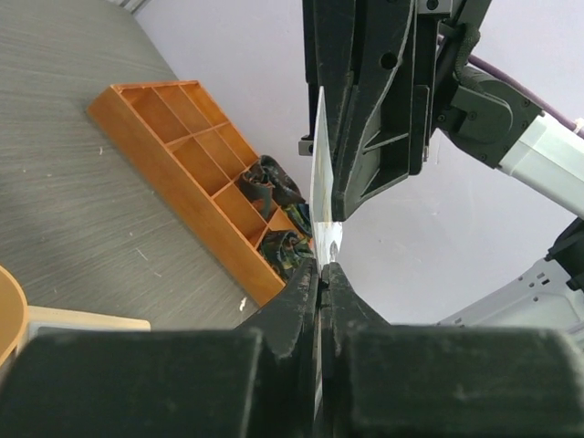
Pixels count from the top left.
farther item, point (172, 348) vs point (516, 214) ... point (516, 214)
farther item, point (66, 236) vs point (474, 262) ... point (474, 262)
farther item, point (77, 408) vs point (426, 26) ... point (426, 26)
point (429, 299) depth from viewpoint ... 78 cm
